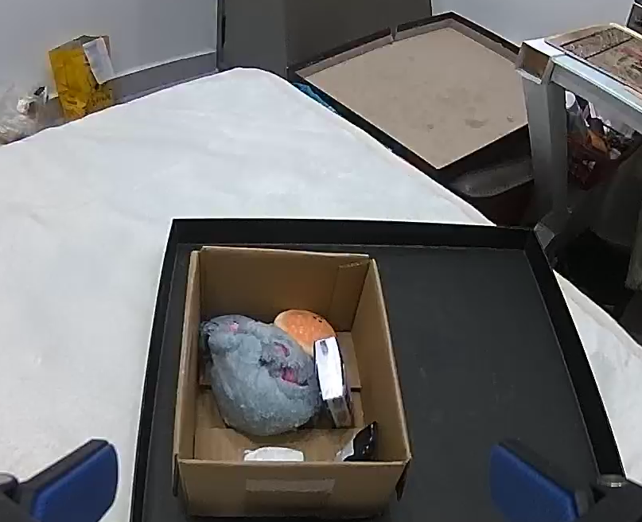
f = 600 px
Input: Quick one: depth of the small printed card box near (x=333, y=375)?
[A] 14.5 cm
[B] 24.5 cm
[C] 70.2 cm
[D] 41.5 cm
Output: D
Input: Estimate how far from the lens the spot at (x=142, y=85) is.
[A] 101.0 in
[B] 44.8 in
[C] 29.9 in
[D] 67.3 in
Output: D
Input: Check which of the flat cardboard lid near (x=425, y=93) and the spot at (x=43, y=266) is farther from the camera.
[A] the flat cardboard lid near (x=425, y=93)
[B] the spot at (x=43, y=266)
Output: A
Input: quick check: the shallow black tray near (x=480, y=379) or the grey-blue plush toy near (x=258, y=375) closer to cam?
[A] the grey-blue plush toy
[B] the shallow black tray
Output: A
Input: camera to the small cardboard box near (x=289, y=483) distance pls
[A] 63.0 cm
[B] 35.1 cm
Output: B
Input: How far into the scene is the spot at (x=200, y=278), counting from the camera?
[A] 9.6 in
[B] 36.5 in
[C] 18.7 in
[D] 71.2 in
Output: C
